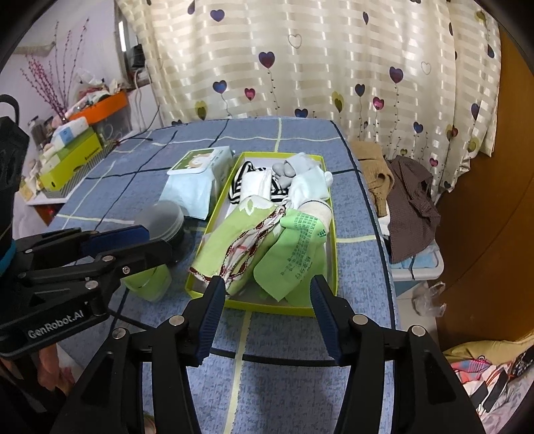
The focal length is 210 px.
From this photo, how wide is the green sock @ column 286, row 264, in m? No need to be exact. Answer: ~0.04 metres
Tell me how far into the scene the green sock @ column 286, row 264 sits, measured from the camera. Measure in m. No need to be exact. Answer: ~0.20 metres
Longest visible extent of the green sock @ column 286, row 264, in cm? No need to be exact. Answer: ~8 centimetres
